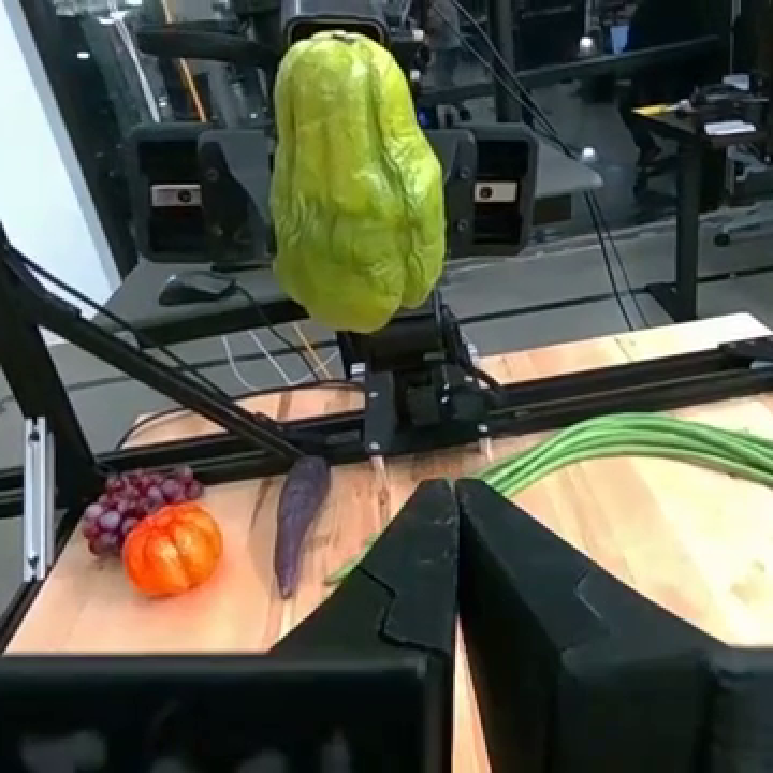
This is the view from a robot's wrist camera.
After mirroring the image horizontally, which of the two has the larger x coordinate, the eggplant or the pumpkin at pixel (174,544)?
Answer:
the pumpkin
To correct an aim that landed on the eggplant when the pumpkin was the target, which way in the image should it move, left or right?
Answer:
left
